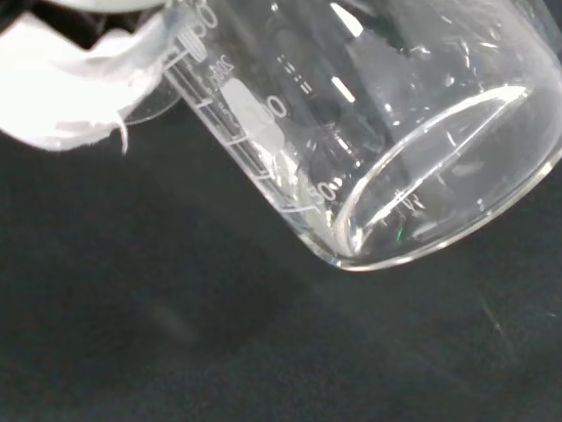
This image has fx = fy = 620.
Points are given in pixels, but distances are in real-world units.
Q1. How long would a straight line from pixel (452,339) to pixel (240,411) be? Don't use digits.
A1. Three inches

Q2. Roughly how far is pixel (17,157) from pixel (394,266) in the actual scene? Don't use digits.
A2. Six inches

Q3. At what distance from the camera does pixel (519,396) appear? Don't use digits.
A3. Nine inches

